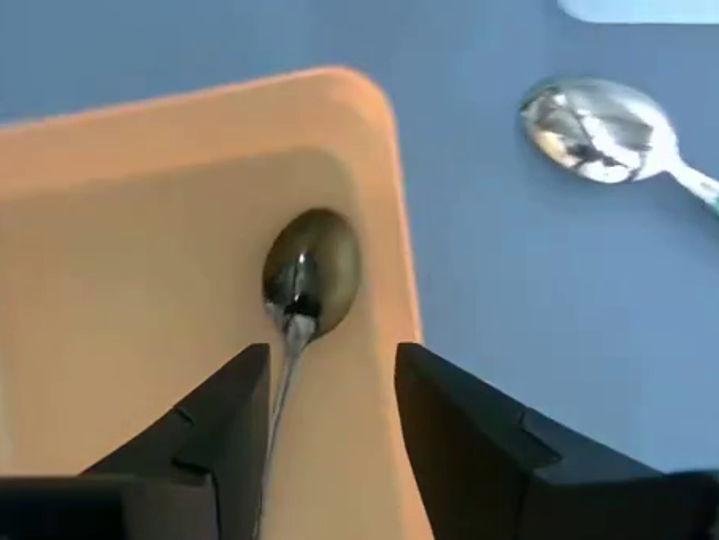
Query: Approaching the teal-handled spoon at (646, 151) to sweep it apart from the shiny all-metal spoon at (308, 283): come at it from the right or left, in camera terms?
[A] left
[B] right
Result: [A] left
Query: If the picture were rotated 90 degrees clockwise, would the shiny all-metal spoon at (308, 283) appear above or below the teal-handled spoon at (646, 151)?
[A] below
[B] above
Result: [B] above
